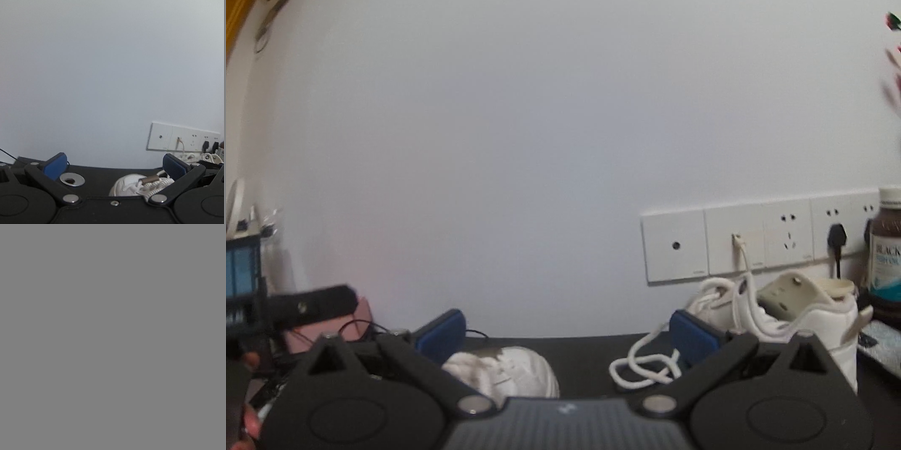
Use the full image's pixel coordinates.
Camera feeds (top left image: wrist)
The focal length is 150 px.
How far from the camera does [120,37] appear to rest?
1.423ft

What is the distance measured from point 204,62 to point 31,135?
0.705m

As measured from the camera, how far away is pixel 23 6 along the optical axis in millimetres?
340

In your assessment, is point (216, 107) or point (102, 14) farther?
point (216, 107)

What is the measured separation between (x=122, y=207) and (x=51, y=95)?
1.284 feet

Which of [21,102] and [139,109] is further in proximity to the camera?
[139,109]

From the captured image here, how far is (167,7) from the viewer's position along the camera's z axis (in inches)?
18.53

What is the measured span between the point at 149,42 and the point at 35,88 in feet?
1.268

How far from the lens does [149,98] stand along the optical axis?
1.558ft

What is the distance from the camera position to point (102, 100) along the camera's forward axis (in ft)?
1.427

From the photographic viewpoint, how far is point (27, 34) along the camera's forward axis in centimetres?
35.7

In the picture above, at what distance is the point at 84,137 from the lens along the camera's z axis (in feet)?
1.402

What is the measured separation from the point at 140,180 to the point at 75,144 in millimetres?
252

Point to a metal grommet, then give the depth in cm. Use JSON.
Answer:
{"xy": [72, 180], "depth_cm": 31.6}

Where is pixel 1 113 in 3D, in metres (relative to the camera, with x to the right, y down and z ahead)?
(-0.325, 0.000, 0.354)

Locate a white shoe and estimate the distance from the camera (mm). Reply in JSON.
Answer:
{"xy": [130, 186], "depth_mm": 224}

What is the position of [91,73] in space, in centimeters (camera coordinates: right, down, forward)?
(-5.9, -11.1, 42.0)

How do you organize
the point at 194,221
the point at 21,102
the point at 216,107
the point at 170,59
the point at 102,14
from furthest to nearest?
the point at 216,107 → the point at 170,59 → the point at 102,14 → the point at 21,102 → the point at 194,221

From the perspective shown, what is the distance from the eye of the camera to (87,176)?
352mm
